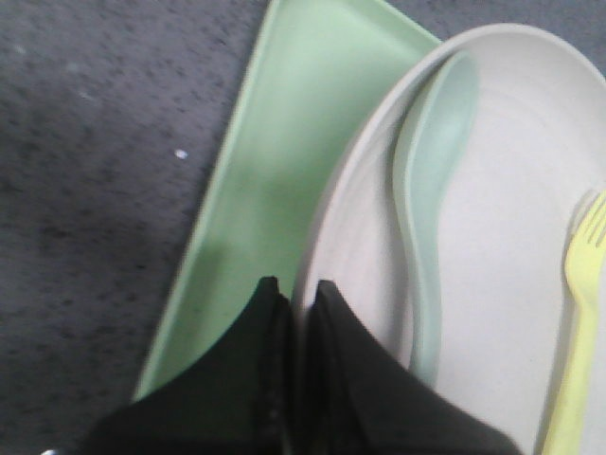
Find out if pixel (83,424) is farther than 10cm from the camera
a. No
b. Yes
b. Yes
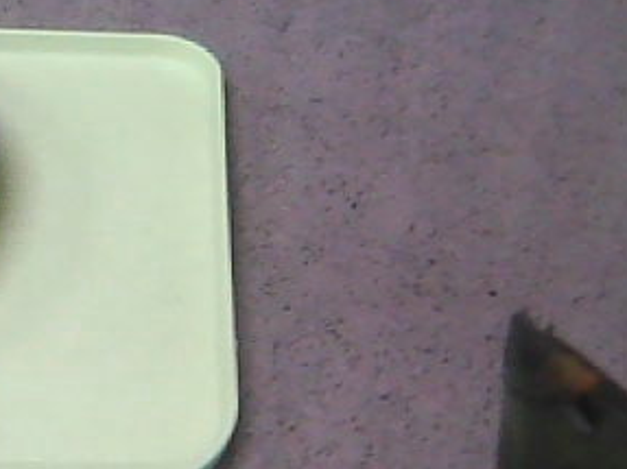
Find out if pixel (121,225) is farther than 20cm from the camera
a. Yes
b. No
a. Yes
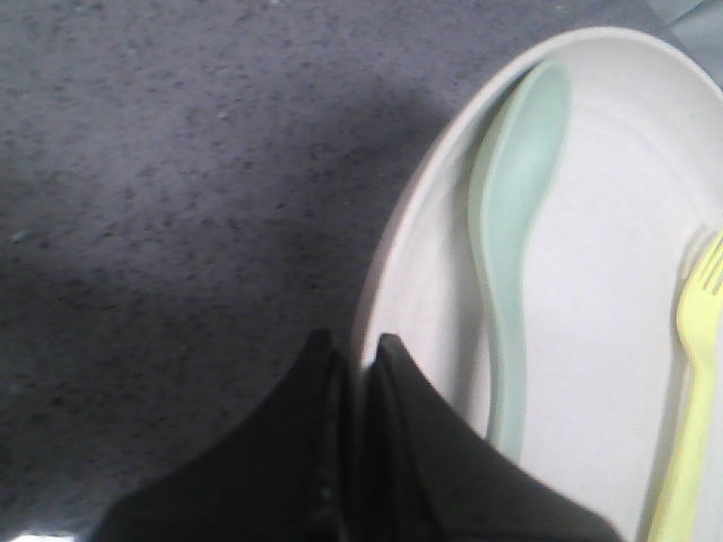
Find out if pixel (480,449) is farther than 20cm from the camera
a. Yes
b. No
b. No
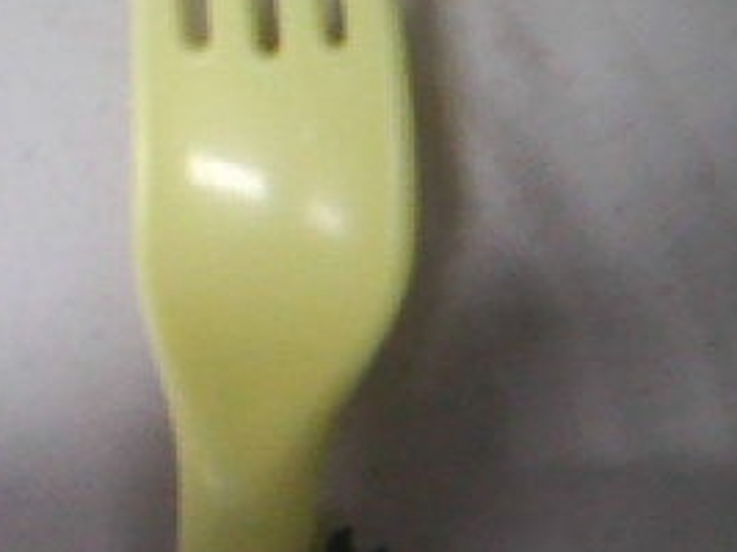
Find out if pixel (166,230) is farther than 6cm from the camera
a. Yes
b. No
a. Yes
